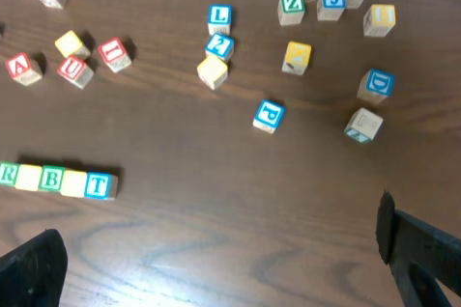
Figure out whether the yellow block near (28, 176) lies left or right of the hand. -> left
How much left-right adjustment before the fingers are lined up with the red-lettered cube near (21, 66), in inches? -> left by 10 inches
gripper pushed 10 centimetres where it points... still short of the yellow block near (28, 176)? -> yes
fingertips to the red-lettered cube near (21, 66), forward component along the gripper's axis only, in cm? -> 35 centimetres
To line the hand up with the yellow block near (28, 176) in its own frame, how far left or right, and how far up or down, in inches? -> left by 9 inches, down by 6 inches
